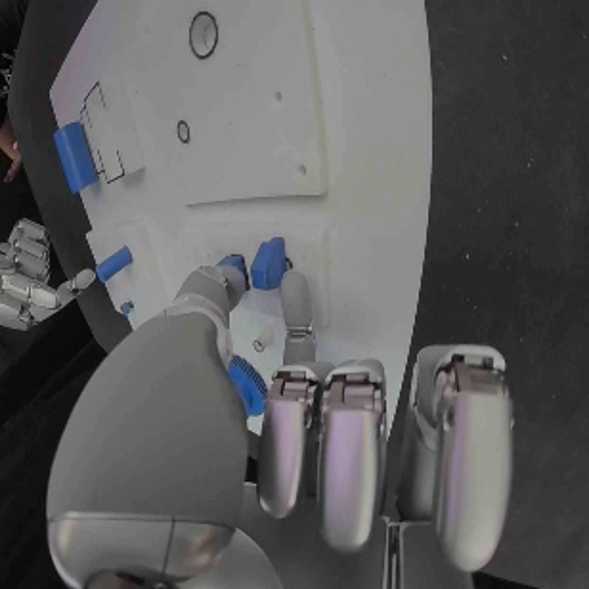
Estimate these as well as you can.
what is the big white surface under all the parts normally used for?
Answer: holding things up to work on
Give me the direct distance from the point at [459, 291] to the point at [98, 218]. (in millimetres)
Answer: 380 millimeters
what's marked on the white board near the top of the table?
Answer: dark ring outlines
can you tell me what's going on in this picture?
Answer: a grey robot hand reaches over a white table with blue pieces and white boards on it, while another robot hand is visible at the left.
